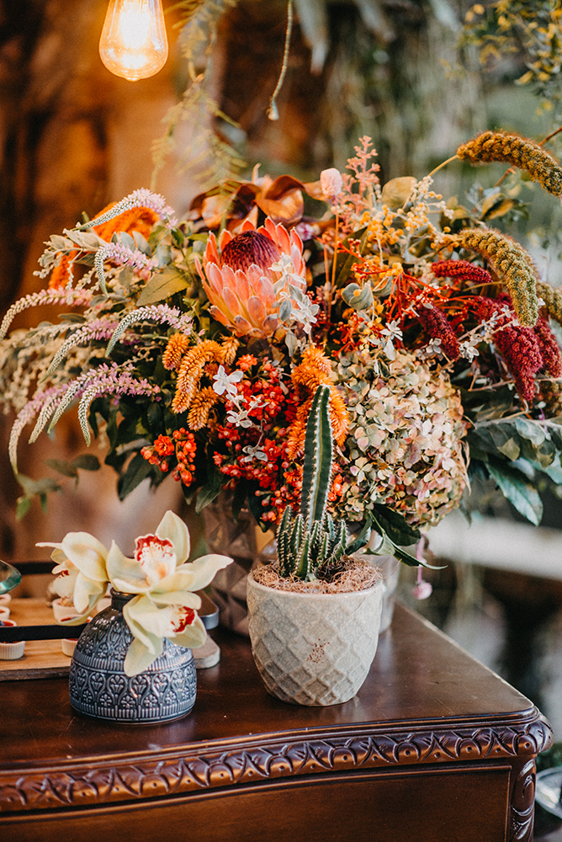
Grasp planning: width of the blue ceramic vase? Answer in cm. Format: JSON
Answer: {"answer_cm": 11.7}
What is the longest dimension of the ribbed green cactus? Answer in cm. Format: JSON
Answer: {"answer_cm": 18.4}
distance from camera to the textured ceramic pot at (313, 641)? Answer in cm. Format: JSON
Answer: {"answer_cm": 94.1}
